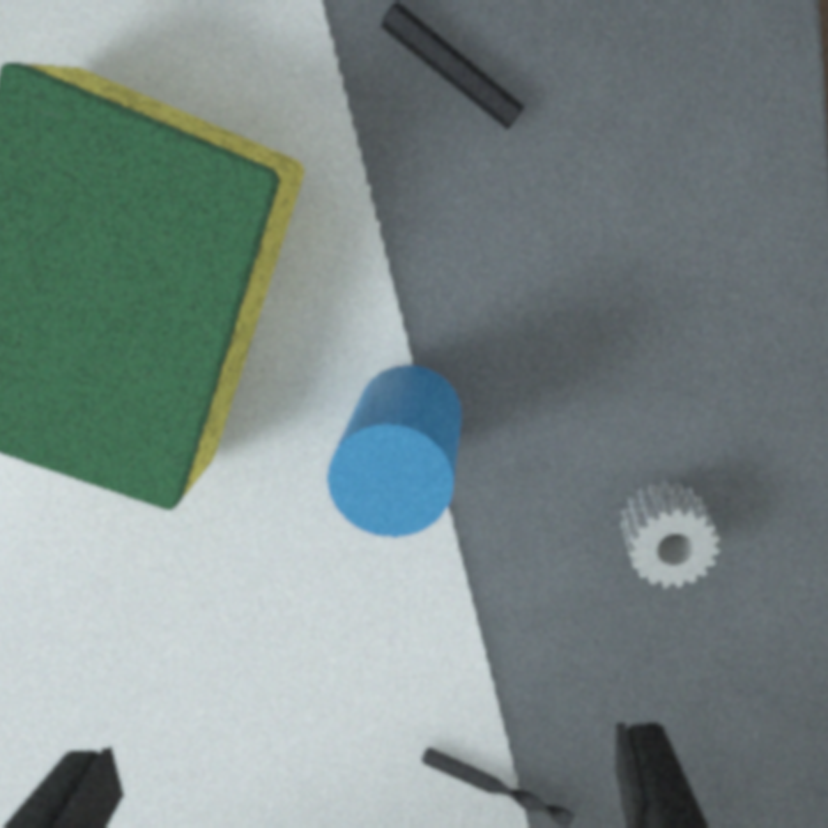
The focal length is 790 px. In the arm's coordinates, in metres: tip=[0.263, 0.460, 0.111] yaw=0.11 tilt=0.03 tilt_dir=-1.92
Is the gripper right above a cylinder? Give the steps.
Cylinder: at (399, 454)
Spot straight below the gripper: (421, 495)
Error right in the image: about -0.006 m
Error up in the image: about 0.013 m
Image right, in the arm's axes = (cos(yaw), sin(yaw)) = (cos(0.11), sin(0.11)) = (0.994, 0.110)
Image up, in the arm's axes = (-sin(yaw), cos(yaw)) = (-0.110, 0.994)
Move = error right * image right + error up * image up = -0.006 * (0.994, 0.110) + 0.013 * (-0.110, 0.994) = (-0.007, 0.012) m
New position = tip + move = (0.263, 0.460) + (-0.007, 0.012) = (0.256, 0.472) m
Distance to move = sqrt((-0.007)^2 + 0.012^2) = 0.014 m
Lined up (within 0.02 m)? 0.014 < 0.02, so yes
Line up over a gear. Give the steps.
Gear: at (675, 550)
Spot straight below the gripper: (421, 495)
Error right in the image: about 0.079 m
Error up in the image: about -0.045 m
Image right, in the arm's axes = (cos(yaw), sin(yaw)) = (cos(0.11), sin(0.11)) = (0.994, 0.110)
Image up, in the arm's axes = (-sin(yaw), cos(yaw)) = (-0.110, 0.994)
Move = error right * image right + error up * image up = 0.079 * (0.994, 0.110) + (-0.045) * (-0.110, 0.994) = (0.083, -0.036) m
New position = tip + move = (0.263, 0.460) + (0.083, -0.036) = (0.346, 0.424) m
Distance to move = sqrt(0.083^2 + (-0.036)^2) = 0.090 m
Lined up to begin with (within 0.02 m)? 0.090 >= 0.02, so no
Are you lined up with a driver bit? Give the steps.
Driver bit: at (451, 65)
Spot straight below the gripper: (421, 495)
Error right in the image: about 0.012 m
Error up in the image: about 0.108 m
Image right, in the arm's axes = (cos(yaw), sin(yaw)) = (cos(0.11), sin(0.11)) = (0.994, 0.110)
Image up, in the arm's axes = (-sin(yaw), cos(yaw)) = (-0.110, 0.994)
Move = error right * image right + error up * image up = 0.012 * (0.994, 0.110) + 0.108 * (-0.110, 0.994) = (0.000, 0.109) m
New position = tip + move = (0.263, 0.460) + (0.000, 0.109) = (0.263, 0.569) m
Distance to move = sqrt(0.000^2 + 0.109^2) = 0.109 m
Lined up (within 0.02 m)? 0.109 >= 0.02, so no
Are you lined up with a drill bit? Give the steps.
Drill bit: at (493, 785)
Spot straight below the gripper: (421, 495)
Error right in the image: about 0.013 m
Error up in the image: about -0.151 m
Image right, in the arm's axes = (cos(yaw), sin(yaw)) = (cos(0.11), sin(0.11)) = (0.994, 0.110)
Image up, in the arm's axes = (-sin(yaw), cos(yaw)) = (-0.110, 0.994)
Move = error right * image right + error up * image up = 0.013 * (0.994, 0.110) + (-0.151) * (-0.110, 0.994) = (0.030, -0.149) m
New position = tip + move = (0.263, 0.460) + (0.030, -0.149) = (0.293, 0.311) m
Distance to move = sqrt(0.030^2 + (-0.149)^2) = 0.152 m
Lined up (within 0.02 m)? 0.152 >= 0.02, so no
